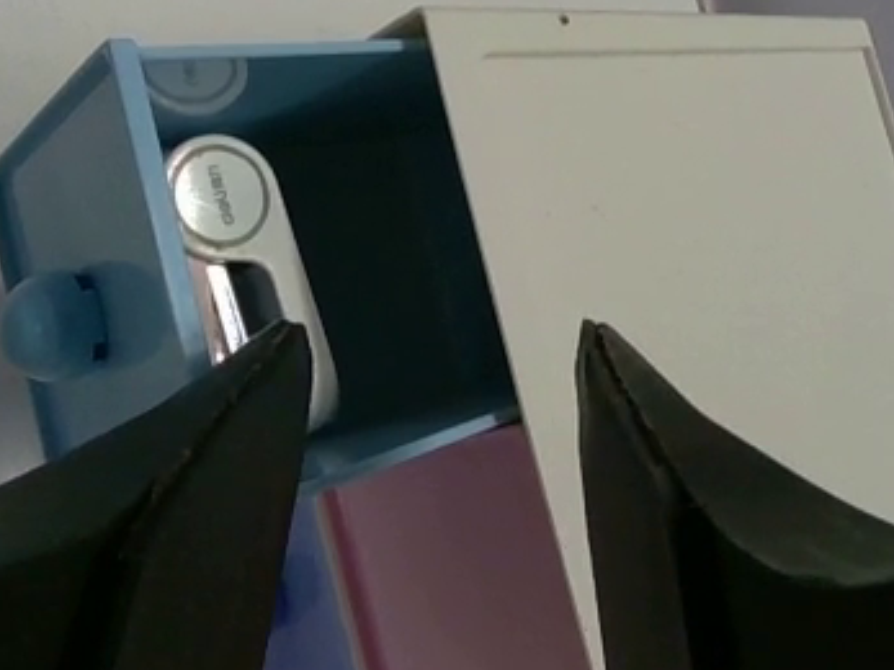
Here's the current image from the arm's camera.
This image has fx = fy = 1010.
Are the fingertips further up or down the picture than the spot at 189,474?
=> up
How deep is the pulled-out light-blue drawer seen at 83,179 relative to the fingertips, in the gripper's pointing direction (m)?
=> approximately 0.034 m
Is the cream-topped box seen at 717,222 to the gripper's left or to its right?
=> right
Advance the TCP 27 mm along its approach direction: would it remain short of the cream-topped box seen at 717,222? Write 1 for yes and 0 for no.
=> 1
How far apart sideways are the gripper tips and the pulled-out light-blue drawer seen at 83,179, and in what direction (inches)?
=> 2.4 in left
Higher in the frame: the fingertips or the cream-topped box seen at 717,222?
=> the cream-topped box seen at 717,222
